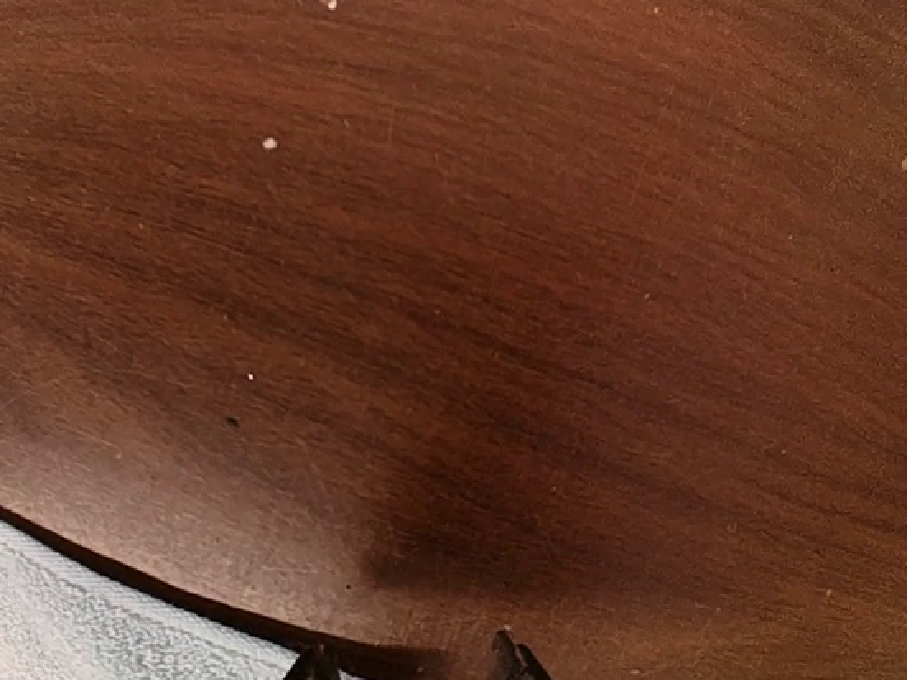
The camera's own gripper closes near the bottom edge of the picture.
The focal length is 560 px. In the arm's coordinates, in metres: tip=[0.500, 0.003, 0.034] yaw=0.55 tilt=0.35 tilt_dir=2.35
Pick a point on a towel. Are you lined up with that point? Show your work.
Towel: at (20, 661)
Spot straight below the gripper: (422, 624)
Gap right in the image ~ -0.123 m
Gap up in the image ~ -0.034 m
Image right, in the arm's axes = (cos(yaw), sin(yaw)) = (cos(0.55), sin(0.55)) = (0.853, 0.523)
Image up, in the arm's axes = (-sin(yaw), cos(yaw)) = (-0.523, 0.853)
Move = gap right * image right + gap up * image up = -0.123 * (0.853, 0.523) + (-0.034) * (-0.523, 0.853) = (-0.087, -0.093) m
New position = tip + move = (0.500, 0.003) + (-0.087, -0.093) = (0.413, -0.090) m
Distance to move = sqrt((-0.087)**2 + (-0.093)**2) = 0.127 m
Lined up (within 0.02 m)? 0.127 >= 0.02, so no
